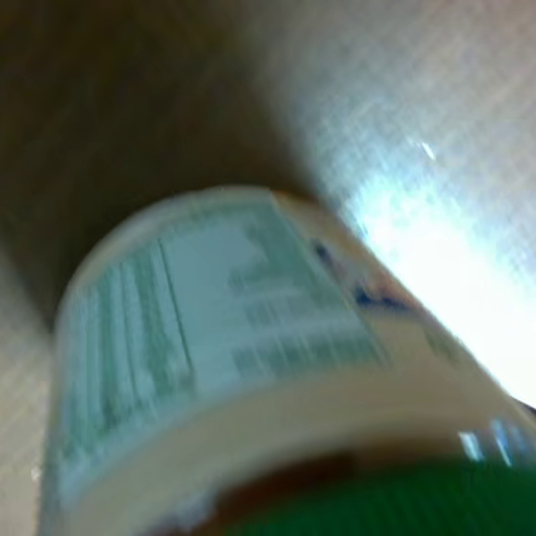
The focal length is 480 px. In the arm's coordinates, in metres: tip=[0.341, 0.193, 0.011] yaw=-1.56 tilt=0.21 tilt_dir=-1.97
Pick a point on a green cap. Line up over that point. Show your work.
Green cap: at (457, 498)
Spot straight below the gripper: (199, 370)
Offset right in the image ≈ 0.015 m
Offset up in the image ≈ 0.035 m, ignoring height (the point only appears below the landing spot because of the viewpoint)
Image right, in the arm's axes = (cos(yaw), sin(yaw)) = (cos(-1.56), sin(-1.56)) = (0.011, -1.000)
Image up, in the arm's axes = (-sin(yaw), cos(yaw)) = (1.000, 0.011)
Move = offset right × image right + offset up × image up = 0.015 × (0.011, -1.000) + 0.035 × (1.000, 0.011) = (0.035, -0.015) m
Target = tip + move = (0.341, 0.193) + (0.035, -0.015) = (0.376, 0.178) m
Length of the move = √(0.035² + (-0.015)²) = 0.038 m
Lined up already (within 0.02 m)? 0.038 ≥ 0.02, so no
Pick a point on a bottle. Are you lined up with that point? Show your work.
Bottle: at (276, 408)
Spot straight below the gripper: (199, 370)
Offset right in the image ≈ 0.001 m
Offset up in the image ≈ 0.037 m, ignoring height (the point only appears below the landing spot because of the viewpoint)
Image right, in the arm's axes = (cos(yaw), sin(yaw)) = (cos(-1.56), sin(-1.56)) = (0.011, -1.000)
Image up, in the arm's axes = (-sin(yaw), cos(yaw)) = (1.000, 0.011)
Move = offset right × image right + offset up × image up = 0.001 × (0.011, -1.000) + 0.037 × (1.000, 0.011) = (0.037, -0.001) m
Target = tip + move = (0.341, 0.193) + (0.037, -0.001) = (0.378, 0.192) m
Length of the move = √(0.037² + (-0.001)²) = 0.037 m
Lined up (within 0.02 m)? 0.037 ≥ 0.02, so no
